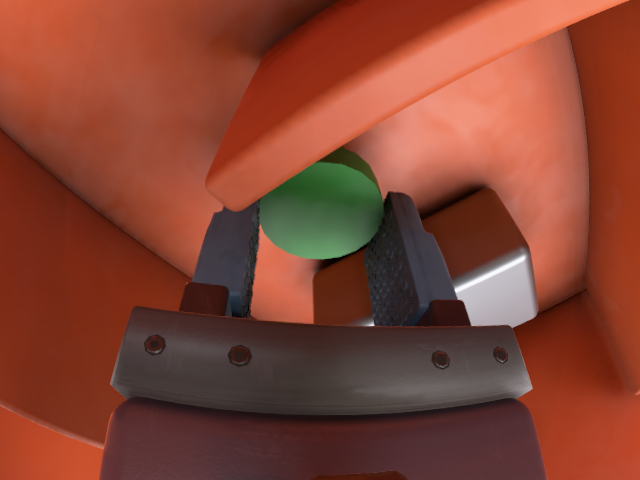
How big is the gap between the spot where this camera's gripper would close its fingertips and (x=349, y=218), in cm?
1.4

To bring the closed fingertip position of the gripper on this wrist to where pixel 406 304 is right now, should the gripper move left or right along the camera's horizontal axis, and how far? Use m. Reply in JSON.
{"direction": "right", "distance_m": 0.027}

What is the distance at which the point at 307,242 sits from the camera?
132 millimetres

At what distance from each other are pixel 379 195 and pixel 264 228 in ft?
0.150

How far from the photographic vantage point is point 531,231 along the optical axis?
18.3 cm

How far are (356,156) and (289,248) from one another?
0.046 meters

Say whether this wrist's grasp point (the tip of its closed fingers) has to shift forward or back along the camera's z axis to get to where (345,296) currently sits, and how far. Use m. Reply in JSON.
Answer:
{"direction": "forward", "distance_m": 0.040}

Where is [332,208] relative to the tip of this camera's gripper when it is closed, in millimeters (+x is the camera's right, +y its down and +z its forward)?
(5, -4, -11)

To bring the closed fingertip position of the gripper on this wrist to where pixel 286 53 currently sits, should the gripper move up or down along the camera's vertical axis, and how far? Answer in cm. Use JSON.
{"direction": "up", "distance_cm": 3.9}

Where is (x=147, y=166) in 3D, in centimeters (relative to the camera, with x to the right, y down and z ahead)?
(-8.5, -3.6, 14.1)

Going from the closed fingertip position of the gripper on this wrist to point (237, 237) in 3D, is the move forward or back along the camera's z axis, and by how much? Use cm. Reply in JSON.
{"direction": "back", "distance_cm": 4.0}

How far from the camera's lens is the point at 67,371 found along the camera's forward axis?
10.6 centimetres

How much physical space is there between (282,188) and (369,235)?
4.1 centimetres

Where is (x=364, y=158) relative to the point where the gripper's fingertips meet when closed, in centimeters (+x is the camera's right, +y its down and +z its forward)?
(2.1, -2.9, 1.4)

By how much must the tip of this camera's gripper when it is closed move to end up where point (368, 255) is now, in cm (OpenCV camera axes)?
(2.1, 1.5, 0.6)

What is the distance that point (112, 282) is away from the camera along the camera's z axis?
0.149m

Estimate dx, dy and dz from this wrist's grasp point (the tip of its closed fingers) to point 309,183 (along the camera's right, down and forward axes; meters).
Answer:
(-0.003, -0.011, -0.020)

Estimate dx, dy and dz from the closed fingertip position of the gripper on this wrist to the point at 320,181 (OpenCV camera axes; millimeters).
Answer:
(1, -12, -20)

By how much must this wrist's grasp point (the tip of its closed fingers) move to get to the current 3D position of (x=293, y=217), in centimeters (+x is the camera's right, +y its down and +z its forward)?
(-0.9, 0.0, -0.9)

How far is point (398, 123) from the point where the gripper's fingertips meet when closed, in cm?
5.5
